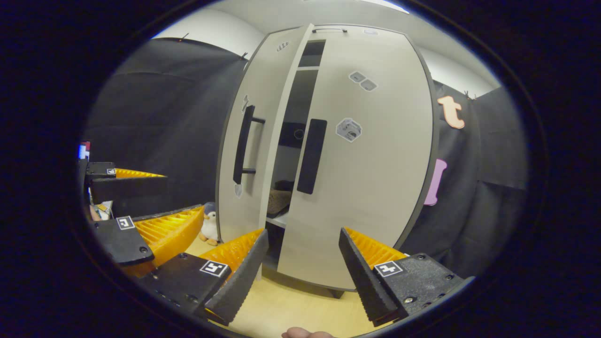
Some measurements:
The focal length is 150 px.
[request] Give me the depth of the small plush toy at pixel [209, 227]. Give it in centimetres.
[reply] Depth: 51.9cm.
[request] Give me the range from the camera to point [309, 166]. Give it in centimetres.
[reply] Maybe 24.7cm.
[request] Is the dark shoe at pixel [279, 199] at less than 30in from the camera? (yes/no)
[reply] yes
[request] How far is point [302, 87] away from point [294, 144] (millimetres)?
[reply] That's roughly 280mm.
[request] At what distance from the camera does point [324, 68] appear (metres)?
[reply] That's 0.235m.
